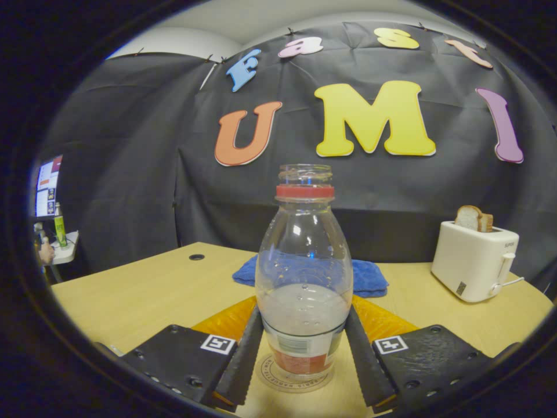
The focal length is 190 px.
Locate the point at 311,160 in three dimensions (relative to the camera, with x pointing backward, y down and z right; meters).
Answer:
(-0.563, -0.173, 0.099)

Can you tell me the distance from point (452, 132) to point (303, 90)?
1.795 ft

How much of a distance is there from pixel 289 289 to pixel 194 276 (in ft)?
1.474

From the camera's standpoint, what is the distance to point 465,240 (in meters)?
0.224

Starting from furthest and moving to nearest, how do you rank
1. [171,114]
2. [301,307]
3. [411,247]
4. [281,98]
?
[171,114], [281,98], [411,247], [301,307]

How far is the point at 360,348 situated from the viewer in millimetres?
63

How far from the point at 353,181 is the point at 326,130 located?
0.207m

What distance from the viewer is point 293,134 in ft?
1.980

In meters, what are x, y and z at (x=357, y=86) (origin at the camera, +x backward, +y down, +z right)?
(-0.457, -0.473, 0.243)

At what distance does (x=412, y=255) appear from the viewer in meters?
0.431

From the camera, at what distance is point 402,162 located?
1.342 ft

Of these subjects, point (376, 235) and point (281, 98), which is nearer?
point (376, 235)

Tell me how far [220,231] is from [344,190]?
546mm

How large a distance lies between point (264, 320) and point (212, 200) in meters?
0.740

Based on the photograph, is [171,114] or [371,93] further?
[171,114]

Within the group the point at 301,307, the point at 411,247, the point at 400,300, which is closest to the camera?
the point at 301,307

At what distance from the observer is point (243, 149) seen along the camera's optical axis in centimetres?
71.2

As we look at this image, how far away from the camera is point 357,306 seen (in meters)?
0.106

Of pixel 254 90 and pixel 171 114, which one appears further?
pixel 171 114

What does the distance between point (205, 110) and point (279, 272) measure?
1.153m

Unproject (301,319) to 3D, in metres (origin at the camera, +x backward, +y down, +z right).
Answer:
(-0.089, 0.071, 0.011)

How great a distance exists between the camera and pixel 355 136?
481mm

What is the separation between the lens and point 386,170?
43.8 centimetres
